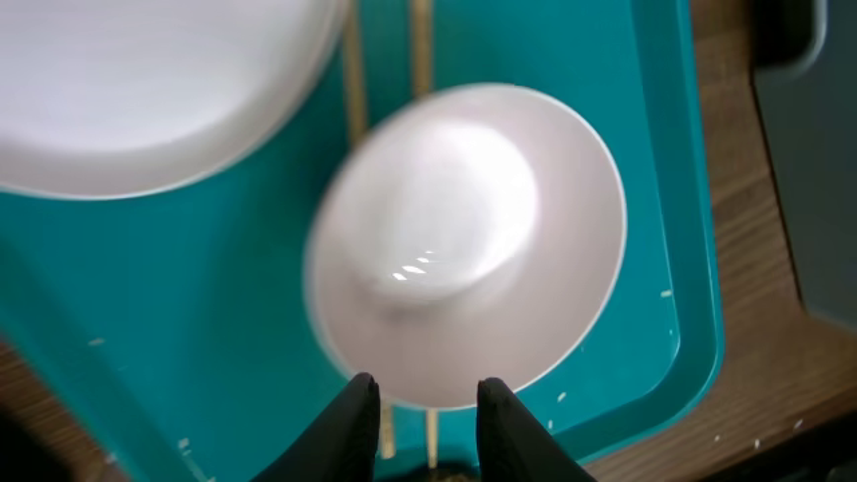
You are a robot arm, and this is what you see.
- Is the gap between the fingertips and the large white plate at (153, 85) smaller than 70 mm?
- No
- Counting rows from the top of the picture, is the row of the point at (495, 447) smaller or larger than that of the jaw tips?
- Larger
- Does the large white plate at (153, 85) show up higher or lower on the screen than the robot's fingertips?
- Higher
